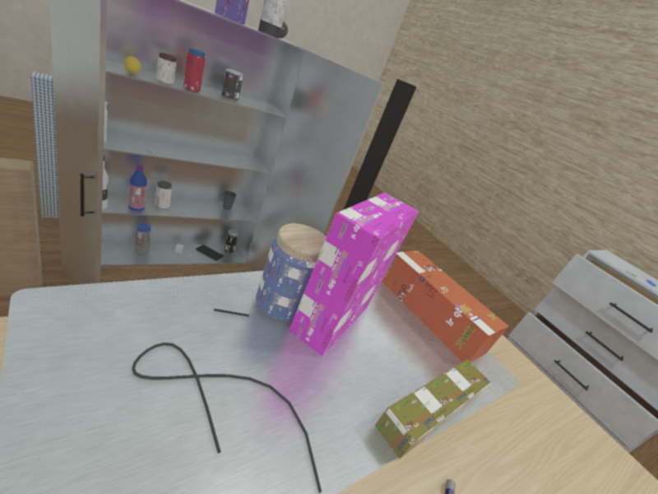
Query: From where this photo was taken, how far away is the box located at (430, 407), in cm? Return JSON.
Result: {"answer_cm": 42}
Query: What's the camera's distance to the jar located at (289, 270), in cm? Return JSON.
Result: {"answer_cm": 45}
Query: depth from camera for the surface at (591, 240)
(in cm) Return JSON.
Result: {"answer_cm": 237}
